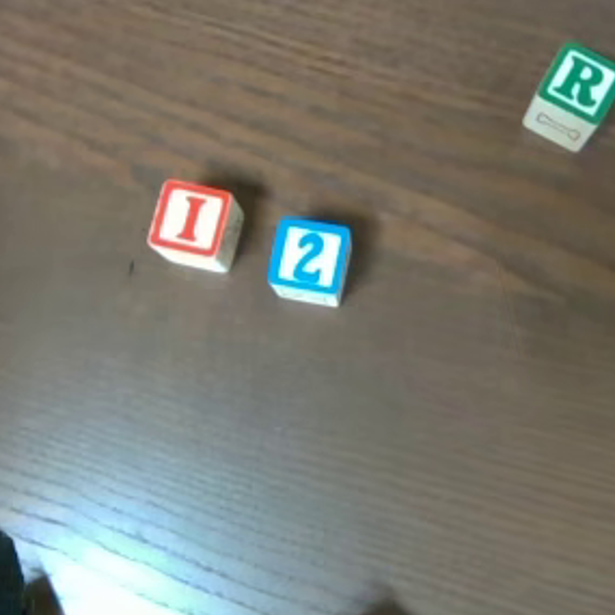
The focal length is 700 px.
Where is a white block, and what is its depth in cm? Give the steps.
Pixel: (197, 221)
Edge pixels: (187, 263), (206, 187)
Span in pixels = √((206 - 187)² + (263 - 187)²) = 78 px
True span ≈ 3.3 cm
Depth = focal length × true span / span in pixels = 700 × 3.3 / 78 = 29.6 cm
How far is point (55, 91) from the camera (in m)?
0.34
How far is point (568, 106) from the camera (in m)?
0.30
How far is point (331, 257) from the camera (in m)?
0.29
